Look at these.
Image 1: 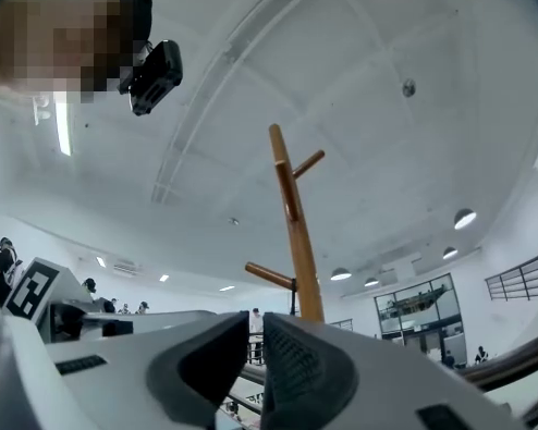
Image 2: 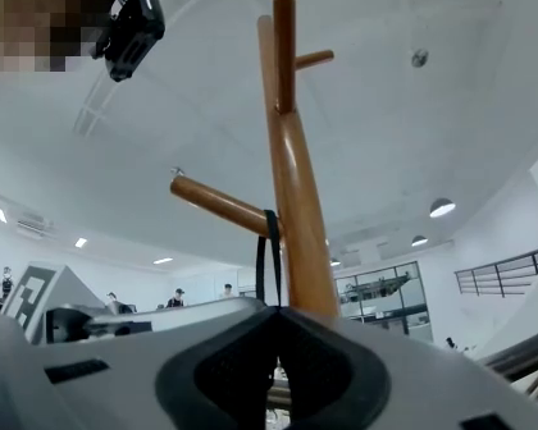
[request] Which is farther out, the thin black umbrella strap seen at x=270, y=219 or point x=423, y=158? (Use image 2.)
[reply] Point x=423, y=158
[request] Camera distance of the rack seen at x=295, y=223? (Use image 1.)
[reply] Roughly 0.8 ft
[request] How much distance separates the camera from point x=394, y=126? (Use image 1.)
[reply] Roughly 7.2 ft
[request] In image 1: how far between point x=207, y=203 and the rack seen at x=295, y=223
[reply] Roughly 11.2 ft
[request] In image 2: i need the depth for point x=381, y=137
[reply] Roughly 9.4 ft
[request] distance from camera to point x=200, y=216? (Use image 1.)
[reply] Roughly 11.5 ft
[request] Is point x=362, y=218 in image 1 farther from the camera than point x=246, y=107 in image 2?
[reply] Yes
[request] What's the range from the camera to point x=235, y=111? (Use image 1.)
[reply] Roughly 6.7 ft
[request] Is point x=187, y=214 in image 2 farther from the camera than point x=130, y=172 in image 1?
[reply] Yes
